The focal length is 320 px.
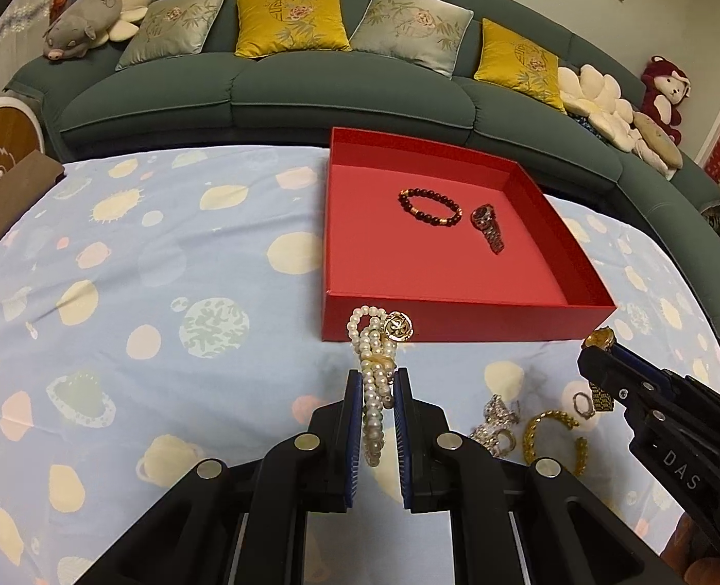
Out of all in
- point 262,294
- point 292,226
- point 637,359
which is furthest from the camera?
point 292,226

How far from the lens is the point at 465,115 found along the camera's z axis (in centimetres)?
79.4

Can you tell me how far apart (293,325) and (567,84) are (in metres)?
1.608

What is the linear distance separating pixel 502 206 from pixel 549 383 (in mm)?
236

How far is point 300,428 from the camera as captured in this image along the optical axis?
0.554ft

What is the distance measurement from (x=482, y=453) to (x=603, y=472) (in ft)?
0.662

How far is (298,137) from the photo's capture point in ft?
2.739

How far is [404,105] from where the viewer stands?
29.97 inches

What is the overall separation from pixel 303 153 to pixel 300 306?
230 millimetres

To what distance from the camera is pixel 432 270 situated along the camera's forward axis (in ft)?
0.875

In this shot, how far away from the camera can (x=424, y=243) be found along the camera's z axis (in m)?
0.287

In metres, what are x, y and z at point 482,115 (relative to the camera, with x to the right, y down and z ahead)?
(0.358, -0.536, 0.799)

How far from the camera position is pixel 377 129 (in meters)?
0.803

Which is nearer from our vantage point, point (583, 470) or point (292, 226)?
point (583, 470)

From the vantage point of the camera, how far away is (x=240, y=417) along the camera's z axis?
0.167 meters

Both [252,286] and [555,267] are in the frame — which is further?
[555,267]

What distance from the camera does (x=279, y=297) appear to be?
0.225 metres

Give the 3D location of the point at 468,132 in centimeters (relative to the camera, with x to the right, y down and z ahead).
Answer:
(31.3, -47.7, 82.4)

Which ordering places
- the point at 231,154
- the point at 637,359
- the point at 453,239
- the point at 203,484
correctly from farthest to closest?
the point at 231,154, the point at 453,239, the point at 637,359, the point at 203,484

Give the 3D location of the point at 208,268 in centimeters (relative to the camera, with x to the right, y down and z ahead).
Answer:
(-12.0, -1.9, 23.2)

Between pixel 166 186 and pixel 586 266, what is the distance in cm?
44.0

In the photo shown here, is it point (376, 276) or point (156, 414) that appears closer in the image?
point (156, 414)

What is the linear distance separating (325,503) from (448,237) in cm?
27.3
